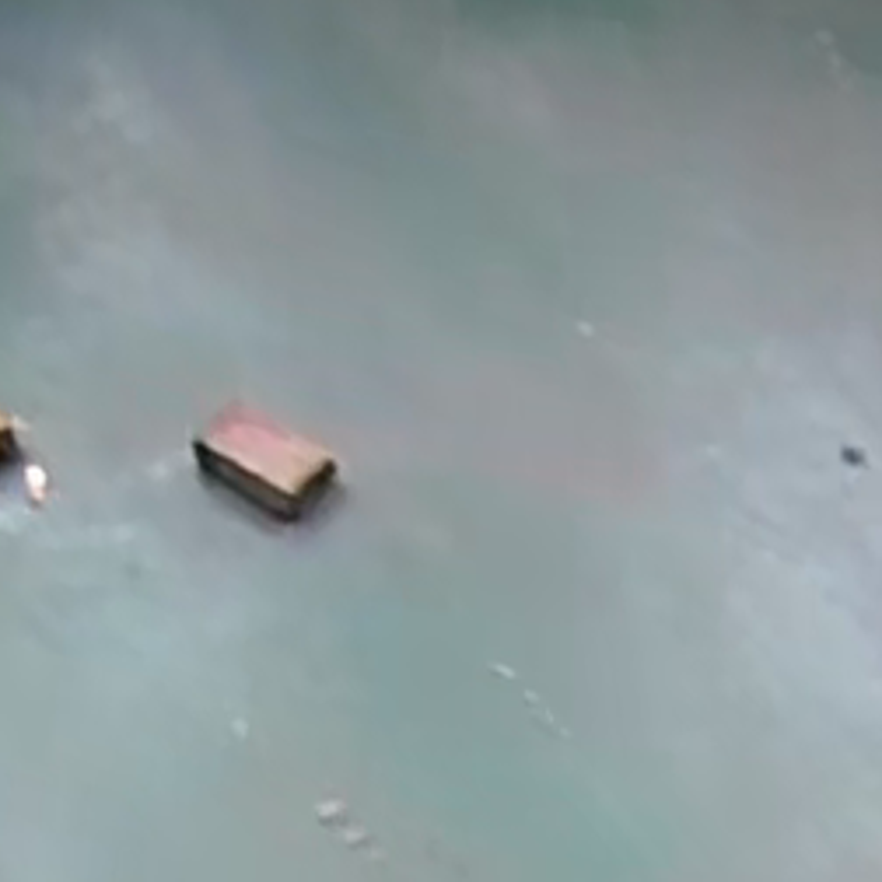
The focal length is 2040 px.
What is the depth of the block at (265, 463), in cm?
171.3
